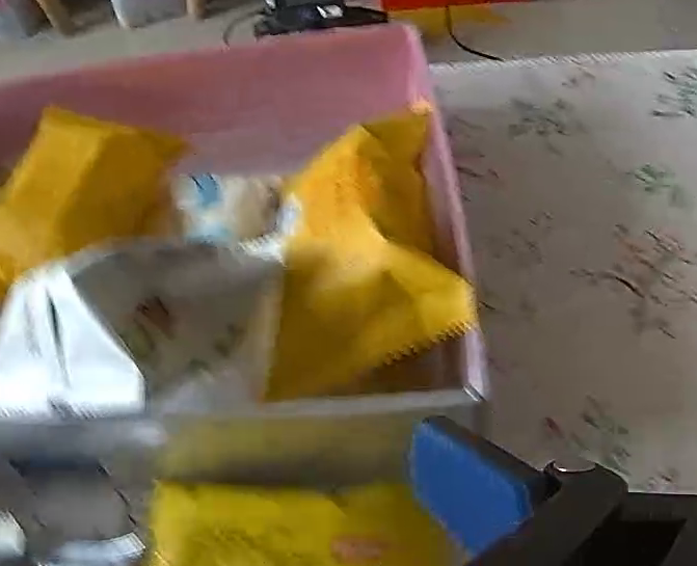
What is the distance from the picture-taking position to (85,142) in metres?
0.288

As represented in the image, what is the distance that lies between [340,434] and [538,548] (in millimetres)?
127

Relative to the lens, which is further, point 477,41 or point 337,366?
point 477,41

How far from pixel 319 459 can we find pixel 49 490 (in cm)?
9.0

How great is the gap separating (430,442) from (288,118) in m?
0.251

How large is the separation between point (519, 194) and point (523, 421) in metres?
0.107

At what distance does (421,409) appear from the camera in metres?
0.196

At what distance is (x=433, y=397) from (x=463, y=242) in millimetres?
55

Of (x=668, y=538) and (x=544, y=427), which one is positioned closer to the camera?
(x=668, y=538)

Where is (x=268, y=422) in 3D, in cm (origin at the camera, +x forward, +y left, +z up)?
(20.0, 2.0, -3.6)

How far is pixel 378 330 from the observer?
22.3cm

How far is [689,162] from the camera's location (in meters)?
0.316

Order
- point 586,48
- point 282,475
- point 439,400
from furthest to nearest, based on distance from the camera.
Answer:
point 586,48 → point 282,475 → point 439,400

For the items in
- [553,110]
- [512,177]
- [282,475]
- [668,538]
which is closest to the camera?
[668,538]

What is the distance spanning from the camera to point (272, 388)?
227 mm

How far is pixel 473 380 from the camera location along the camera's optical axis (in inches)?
7.83

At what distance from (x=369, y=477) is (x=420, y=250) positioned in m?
0.066

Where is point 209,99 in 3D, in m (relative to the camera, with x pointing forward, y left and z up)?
(0.345, 0.063, 0.085)

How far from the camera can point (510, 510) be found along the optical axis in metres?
0.102

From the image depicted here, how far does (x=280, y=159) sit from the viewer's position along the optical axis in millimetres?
338

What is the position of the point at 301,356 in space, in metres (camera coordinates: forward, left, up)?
(0.227, 0.014, -0.022)

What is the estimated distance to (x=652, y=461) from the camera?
0.224 m

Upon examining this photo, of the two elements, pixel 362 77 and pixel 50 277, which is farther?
pixel 362 77
